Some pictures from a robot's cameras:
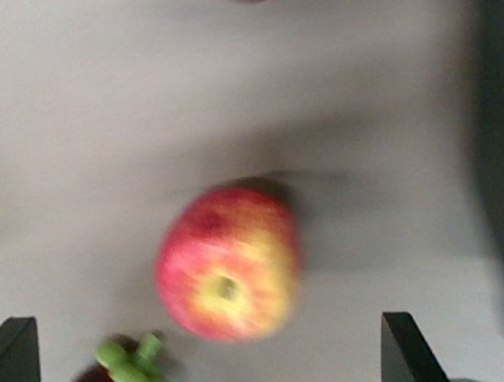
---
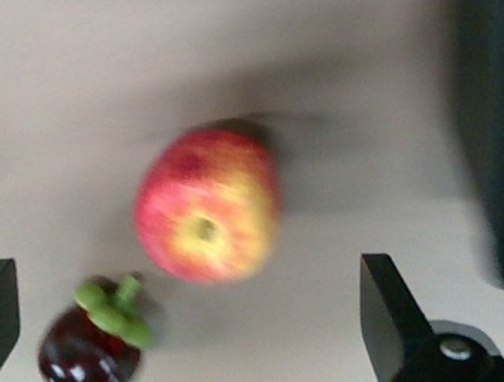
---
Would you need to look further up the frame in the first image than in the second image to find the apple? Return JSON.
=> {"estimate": "no"}
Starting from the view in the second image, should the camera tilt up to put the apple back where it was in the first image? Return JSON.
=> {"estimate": "yes"}
